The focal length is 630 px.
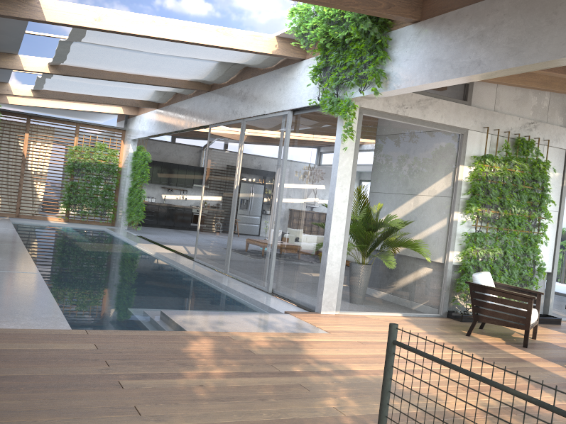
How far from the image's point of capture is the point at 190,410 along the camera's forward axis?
385 centimetres

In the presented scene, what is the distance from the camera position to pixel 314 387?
4.65 m

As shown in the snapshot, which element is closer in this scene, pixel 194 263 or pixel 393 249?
pixel 393 249

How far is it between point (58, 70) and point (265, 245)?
17.4ft

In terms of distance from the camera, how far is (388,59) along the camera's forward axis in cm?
698

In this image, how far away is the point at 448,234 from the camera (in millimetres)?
8750

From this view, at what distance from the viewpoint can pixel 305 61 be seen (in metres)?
8.96

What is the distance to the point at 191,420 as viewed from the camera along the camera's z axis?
3686mm

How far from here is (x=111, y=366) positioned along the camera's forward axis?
458cm

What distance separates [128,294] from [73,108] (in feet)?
37.1

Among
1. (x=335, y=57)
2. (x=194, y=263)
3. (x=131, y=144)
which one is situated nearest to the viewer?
(x=335, y=57)

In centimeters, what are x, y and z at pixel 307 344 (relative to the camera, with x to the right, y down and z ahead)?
(24, 127, 607)

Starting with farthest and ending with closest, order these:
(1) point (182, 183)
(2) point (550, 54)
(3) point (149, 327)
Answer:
(1) point (182, 183) > (3) point (149, 327) > (2) point (550, 54)

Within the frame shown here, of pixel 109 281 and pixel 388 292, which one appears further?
pixel 109 281

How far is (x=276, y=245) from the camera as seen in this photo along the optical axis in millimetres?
9330

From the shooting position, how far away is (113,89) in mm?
14742

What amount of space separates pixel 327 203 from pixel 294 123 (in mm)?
1697

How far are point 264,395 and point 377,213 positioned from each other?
4322 millimetres

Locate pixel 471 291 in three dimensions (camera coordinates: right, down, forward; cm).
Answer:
(225, 95, 749)

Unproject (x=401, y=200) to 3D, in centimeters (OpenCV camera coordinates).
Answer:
(158, -16, 837)

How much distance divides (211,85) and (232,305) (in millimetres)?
5974

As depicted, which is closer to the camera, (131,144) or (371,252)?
(371,252)

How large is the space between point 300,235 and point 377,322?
67.7 inches
